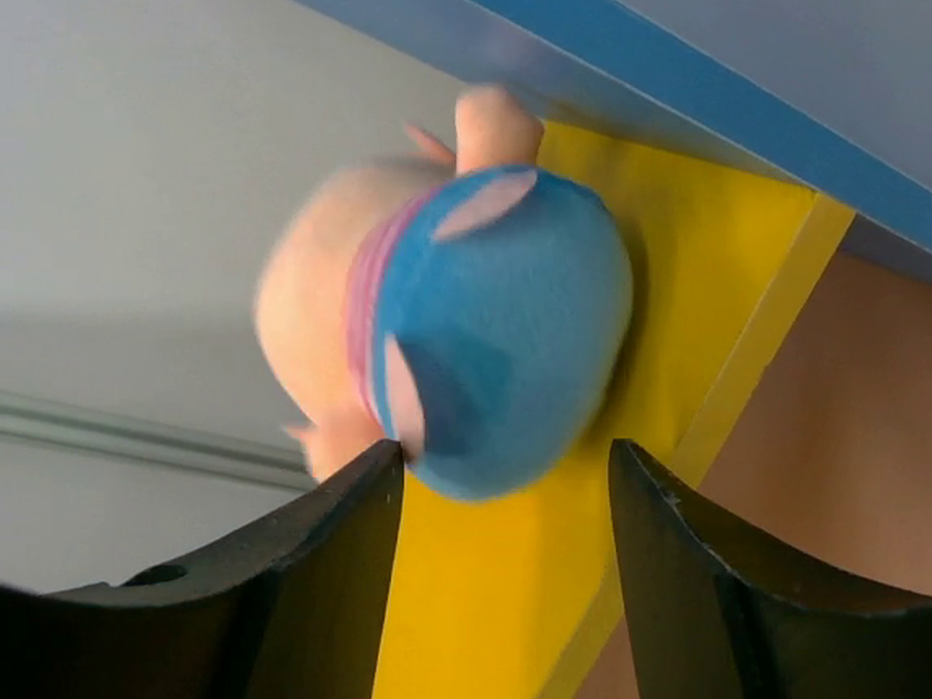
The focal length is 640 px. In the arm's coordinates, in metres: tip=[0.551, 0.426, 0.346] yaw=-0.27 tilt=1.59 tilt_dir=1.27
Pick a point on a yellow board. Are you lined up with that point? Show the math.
Yellow board: at (505, 608)
Spot straight below the gripper: (636, 489)
Offset right in the picture ~ -0.073 m
Offset up in the picture ~ -0.006 m
Picture right, in the arm's axes = (cos(yaw), sin(yaw)) = (cos(-0.27), sin(-0.27)) = (0.964, -0.267)
Picture up, in the arm's axes = (-sin(yaw), cos(yaw)) = (0.267, 0.964)
Move = offset right * picture right + offset up * picture up = -0.073 * (0.964, -0.267) + (-0.006) * (0.267, 0.964) = (-0.072, 0.014) m
New position = tip + move = (0.551, 0.426) + (-0.072, 0.014) = (0.479, 0.440) m
Distance to move = sqrt((-0.072)**2 + 0.014**2) = 0.073 m
Lined up (within 0.02 m)? 0.073 >= 0.02, so no
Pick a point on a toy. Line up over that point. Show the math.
Toy: at (444, 312)
Spot straight below the gripper: (636, 489)
Offset right in the picture ~ 0.009 m, after correcting for the viewing angle (in raw pixels, the point is left of the landing spot)
Offset up in the picture ~ 0.028 m
Picture right, in the arm's axes = (cos(yaw), sin(yaw)) = (cos(-0.27), sin(-0.27)) = (0.964, -0.267)
Picture up, in the arm's axes = (-sin(yaw), cos(yaw)) = (0.267, 0.964)
Move = offset right * picture right + offset up * picture up = 0.009 * (0.964, -0.267) + 0.028 * (0.267, 0.964) = (0.016, 0.025) m
New position = tip + move = (0.551, 0.426) + (0.016, 0.025) = (0.567, 0.451) m
Distance to move = sqrt(0.016**2 + 0.025**2) = 0.030 m
Lined up before the move (within 0.02 m)? 0.030 >= 0.02, so no
